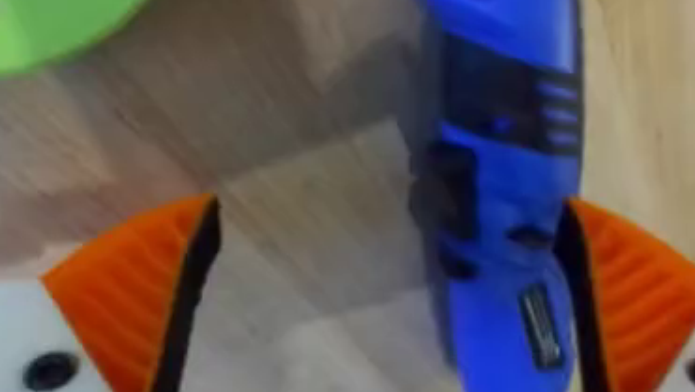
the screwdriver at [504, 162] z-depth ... 19.2 cm.
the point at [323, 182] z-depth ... 21.7 cm.
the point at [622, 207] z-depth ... 28.6 cm.
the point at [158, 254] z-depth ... 15.5 cm.
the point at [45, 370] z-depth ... 12.0 cm.
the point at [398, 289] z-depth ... 25.8 cm.
